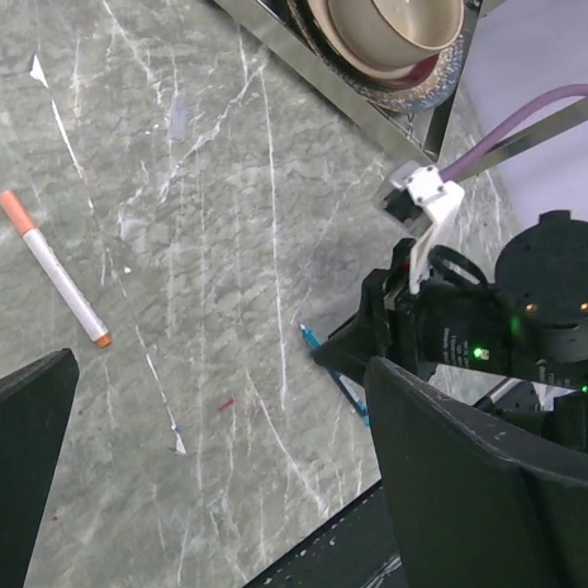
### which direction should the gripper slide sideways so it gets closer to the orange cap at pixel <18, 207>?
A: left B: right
A

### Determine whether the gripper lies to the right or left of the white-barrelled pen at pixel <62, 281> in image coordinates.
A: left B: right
B

